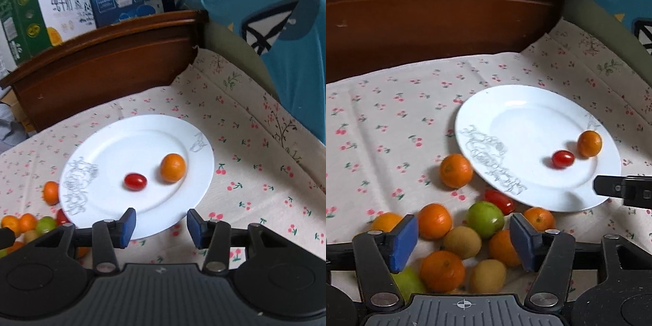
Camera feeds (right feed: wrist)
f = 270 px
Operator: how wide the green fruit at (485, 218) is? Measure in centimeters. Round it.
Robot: That'd be about 3 centimeters.
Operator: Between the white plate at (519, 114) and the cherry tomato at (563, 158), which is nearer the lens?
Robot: The cherry tomato, I think.
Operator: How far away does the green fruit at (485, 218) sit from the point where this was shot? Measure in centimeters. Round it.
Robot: Around 21 centimeters.
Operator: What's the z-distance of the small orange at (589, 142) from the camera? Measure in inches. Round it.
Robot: The camera is 11 inches from the small orange at (589, 142).
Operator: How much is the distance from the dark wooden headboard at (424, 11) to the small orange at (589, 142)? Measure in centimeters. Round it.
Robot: My estimate is 30 centimeters.
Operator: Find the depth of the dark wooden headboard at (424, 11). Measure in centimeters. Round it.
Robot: It's about 37 centimeters away.
